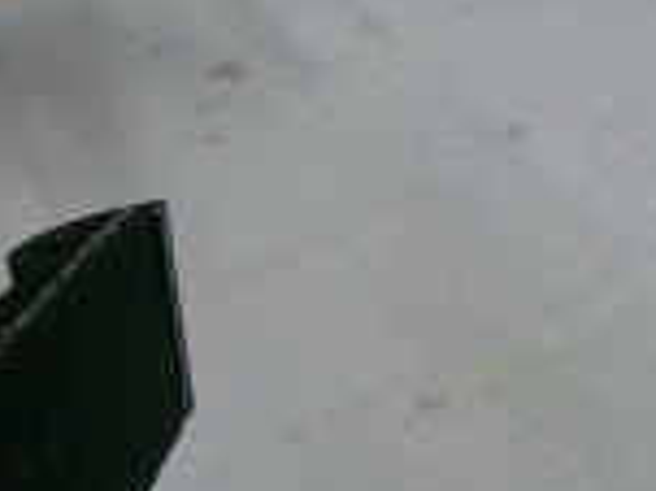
<question>Depth to the spot at (297, 488), please.</question>
<answer>11.4 in</answer>
<question>is the spot at (593, 19) nearer to camera compared to the spot at (271, 223)</question>
<answer>no</answer>
<question>How far off is the spot at (506, 184) from whoever took this picture?</question>
<answer>14.6 in</answer>
<question>Less than 4 in from the camera: is that where the spot at (36, 458) is?</question>
<answer>yes</answer>
<question>How much deeper does the spot at (419, 76) sit in the image than the spot at (527, 271)?</question>
<answer>4.5 in</answer>
<question>what's the real distance the spot at (527, 271) to the spot at (271, 223)</question>
<answer>4.3 in</answer>
<question>How far do you reckon the spot at (297, 488) is from the spot at (419, 76)?</question>
<answer>8.8 in</answer>
